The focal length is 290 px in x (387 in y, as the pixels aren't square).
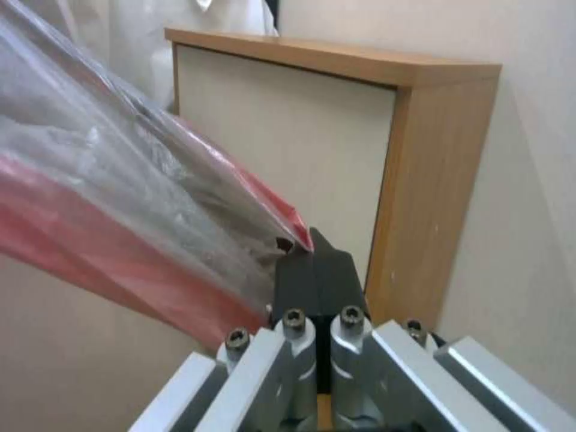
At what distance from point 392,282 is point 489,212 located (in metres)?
0.301

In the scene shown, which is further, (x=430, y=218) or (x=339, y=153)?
(x=430, y=218)

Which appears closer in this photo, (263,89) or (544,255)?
(263,89)

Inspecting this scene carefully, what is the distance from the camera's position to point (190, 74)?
439 millimetres

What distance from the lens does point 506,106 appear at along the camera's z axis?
1.482 ft

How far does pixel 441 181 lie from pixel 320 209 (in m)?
0.167

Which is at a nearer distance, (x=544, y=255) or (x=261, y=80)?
(x=261, y=80)

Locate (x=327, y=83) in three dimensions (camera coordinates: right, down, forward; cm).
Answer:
(3.5, -9.2, 26.8)

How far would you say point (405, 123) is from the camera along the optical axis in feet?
0.778

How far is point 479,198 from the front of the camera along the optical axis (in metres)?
0.506

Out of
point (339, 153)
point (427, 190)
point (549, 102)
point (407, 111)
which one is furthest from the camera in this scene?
point (549, 102)

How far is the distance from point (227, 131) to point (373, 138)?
0.736ft

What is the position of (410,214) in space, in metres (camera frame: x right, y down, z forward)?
(0.127, -0.003, 0.307)

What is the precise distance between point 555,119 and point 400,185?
329 mm

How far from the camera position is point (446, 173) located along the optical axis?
369 millimetres

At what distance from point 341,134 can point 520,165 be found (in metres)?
0.363

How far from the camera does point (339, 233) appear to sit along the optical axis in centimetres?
30.5

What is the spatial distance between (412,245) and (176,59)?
0.403m

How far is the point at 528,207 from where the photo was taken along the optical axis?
46.1 centimetres

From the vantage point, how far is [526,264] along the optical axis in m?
0.480

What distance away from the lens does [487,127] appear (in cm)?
47.1

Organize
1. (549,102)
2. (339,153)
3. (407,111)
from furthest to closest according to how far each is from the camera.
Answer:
(549,102), (339,153), (407,111)

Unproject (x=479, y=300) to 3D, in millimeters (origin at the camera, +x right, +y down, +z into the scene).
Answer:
(357, 117, 546)
